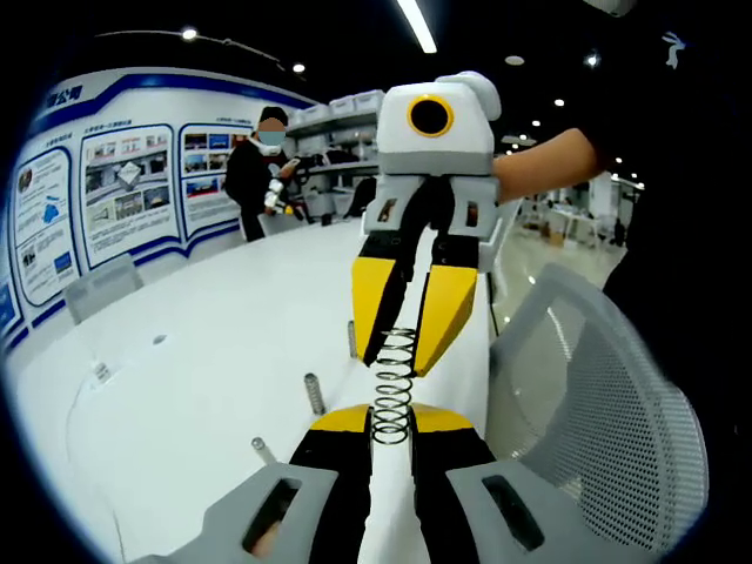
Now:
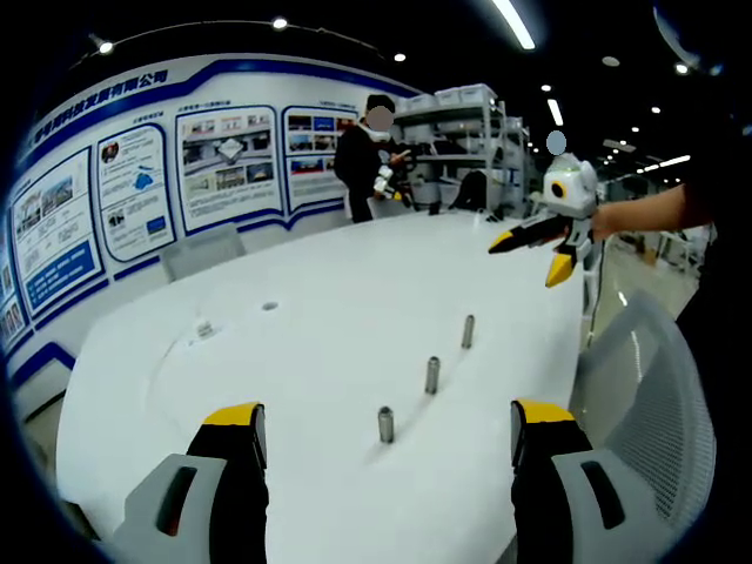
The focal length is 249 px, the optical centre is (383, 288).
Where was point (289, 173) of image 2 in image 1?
[185, 196]
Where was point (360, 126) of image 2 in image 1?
[250, 140]
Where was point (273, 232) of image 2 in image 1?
[171, 261]
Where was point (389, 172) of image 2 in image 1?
[279, 185]
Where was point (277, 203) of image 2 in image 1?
[174, 230]
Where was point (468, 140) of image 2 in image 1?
[361, 147]
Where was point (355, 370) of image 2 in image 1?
[238, 398]
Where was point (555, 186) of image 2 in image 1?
moved
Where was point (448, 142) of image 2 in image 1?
[342, 152]
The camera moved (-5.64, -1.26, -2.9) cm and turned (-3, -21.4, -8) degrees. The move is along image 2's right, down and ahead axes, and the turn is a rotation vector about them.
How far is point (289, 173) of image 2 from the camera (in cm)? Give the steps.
Same point in image 1: (185, 196)
Lens distortion: too large to triangulate
Depth ≈ 211.3 cm
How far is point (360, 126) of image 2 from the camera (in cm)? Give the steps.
Same point in image 1: (250, 140)
Lens distortion: too large to triangulate
Depth ≈ 149.7 cm
